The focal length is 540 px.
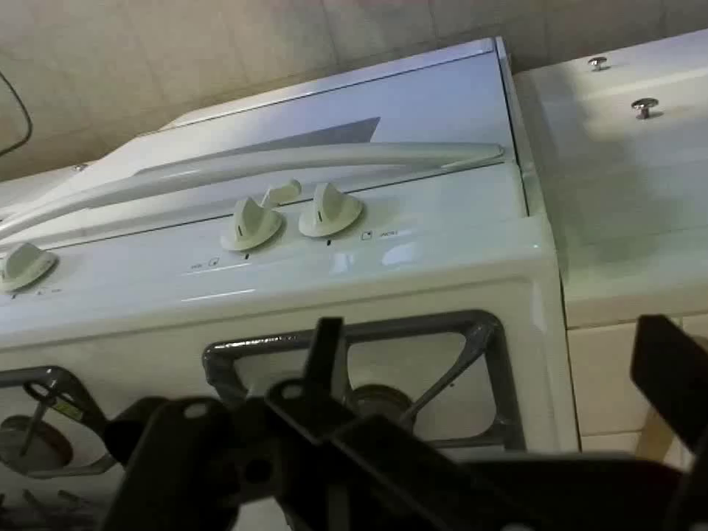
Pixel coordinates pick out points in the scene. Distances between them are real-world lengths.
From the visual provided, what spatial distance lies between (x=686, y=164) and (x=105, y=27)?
4.231 ft

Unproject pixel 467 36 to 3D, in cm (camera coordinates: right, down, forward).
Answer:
(24.3, -49.1, 115.0)

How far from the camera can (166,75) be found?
1.338 metres

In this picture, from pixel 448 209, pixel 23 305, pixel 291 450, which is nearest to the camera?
pixel 291 450

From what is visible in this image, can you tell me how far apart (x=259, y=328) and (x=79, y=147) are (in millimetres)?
1270

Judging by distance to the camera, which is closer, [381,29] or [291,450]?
[291,450]

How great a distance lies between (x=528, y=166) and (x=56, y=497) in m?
0.644

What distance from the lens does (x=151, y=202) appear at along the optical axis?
24.37 inches

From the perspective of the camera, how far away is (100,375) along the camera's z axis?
0.538m

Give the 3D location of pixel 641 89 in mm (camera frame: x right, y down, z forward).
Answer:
(360, -221, 656)

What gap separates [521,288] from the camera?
0.386 meters

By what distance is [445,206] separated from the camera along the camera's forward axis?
435 millimetres

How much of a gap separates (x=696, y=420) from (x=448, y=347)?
327mm

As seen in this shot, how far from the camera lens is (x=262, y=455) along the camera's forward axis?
0.374 ft

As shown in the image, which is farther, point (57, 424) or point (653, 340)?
point (57, 424)

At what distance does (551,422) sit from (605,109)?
392 millimetres

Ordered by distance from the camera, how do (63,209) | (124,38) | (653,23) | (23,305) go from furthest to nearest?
1. (124,38)
2. (653,23)
3. (63,209)
4. (23,305)

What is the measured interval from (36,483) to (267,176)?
1.459ft

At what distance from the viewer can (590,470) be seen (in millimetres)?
91

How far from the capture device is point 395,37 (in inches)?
46.72

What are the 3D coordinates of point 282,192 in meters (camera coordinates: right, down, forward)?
(-0.066, -0.067, 0.509)

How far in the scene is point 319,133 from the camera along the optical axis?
72.2 cm

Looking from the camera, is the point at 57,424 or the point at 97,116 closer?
the point at 57,424
